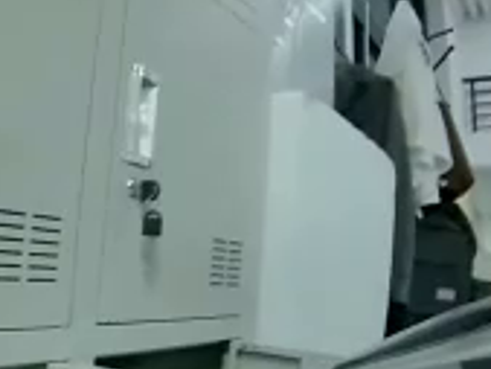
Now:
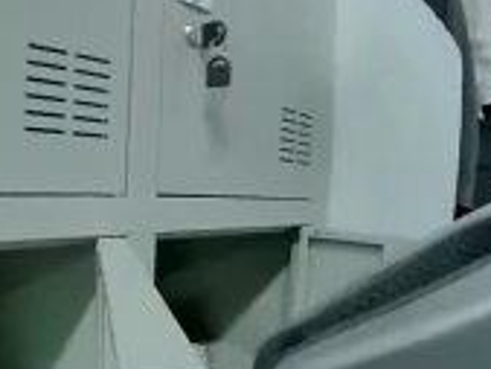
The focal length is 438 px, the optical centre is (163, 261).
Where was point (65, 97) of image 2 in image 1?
[22, 250]
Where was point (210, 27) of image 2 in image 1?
[147, 184]
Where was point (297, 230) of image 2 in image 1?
[227, 344]
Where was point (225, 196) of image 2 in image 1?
[158, 320]
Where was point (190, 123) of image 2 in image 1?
[128, 263]
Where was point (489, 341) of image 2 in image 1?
moved
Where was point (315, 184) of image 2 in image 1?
[244, 301]
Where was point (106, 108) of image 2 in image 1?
[56, 257]
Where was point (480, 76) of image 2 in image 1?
[418, 179]
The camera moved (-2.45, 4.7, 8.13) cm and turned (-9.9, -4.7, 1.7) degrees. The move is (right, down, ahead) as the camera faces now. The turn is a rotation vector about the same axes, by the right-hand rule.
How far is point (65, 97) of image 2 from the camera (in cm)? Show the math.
In image 1: (22, 250)
Lens distortion: too large to triangulate
Depth by eye ≈ 30.6 cm
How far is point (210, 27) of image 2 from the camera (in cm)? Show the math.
In image 1: (147, 184)
Lens distortion: too large to triangulate
Depth by eye ≈ 35.9 cm
